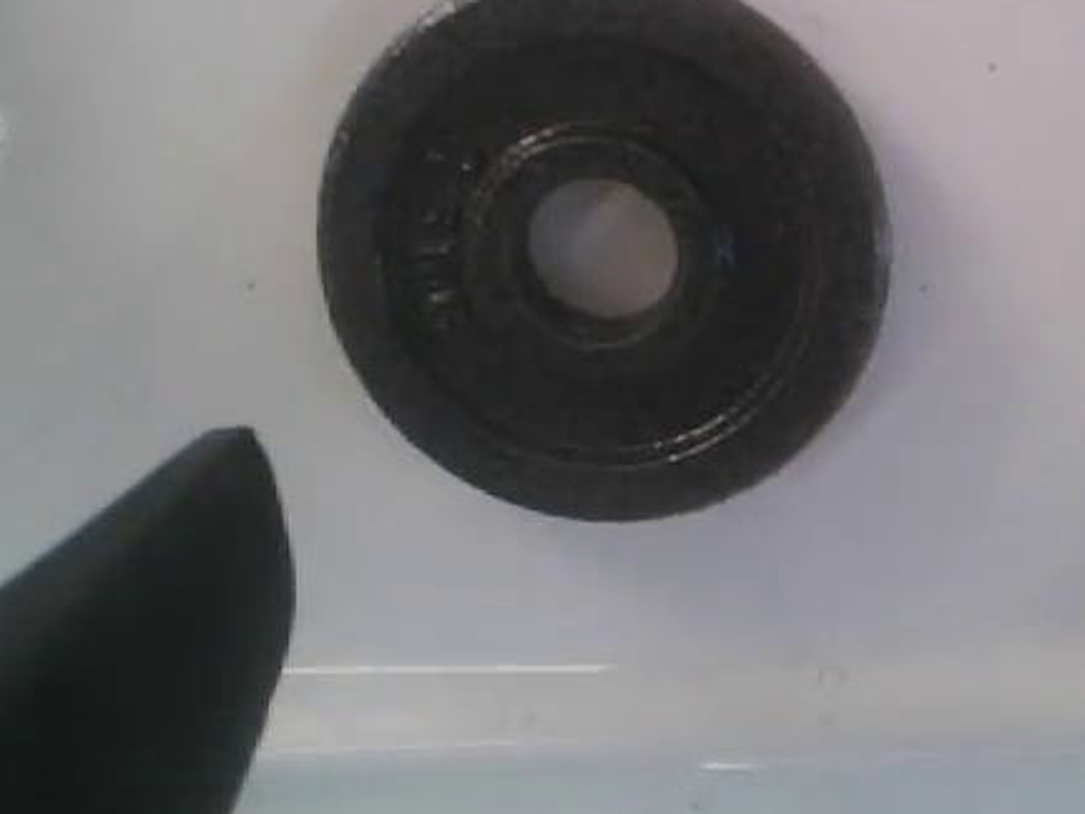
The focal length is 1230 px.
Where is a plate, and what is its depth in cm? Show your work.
Pixel: (767, 340)
Opposite edges: (317, 242), (887, 242)
Size in the image = 887 - 317 = 570 px
Physical size ≈ 9.3 cm
Distance from the camera = focal length × physical size / size in the image = 1230 × 9.3 / 570 = 20.1 cm
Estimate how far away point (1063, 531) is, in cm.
21.5
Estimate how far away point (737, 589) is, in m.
0.221
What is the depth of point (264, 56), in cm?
21.5
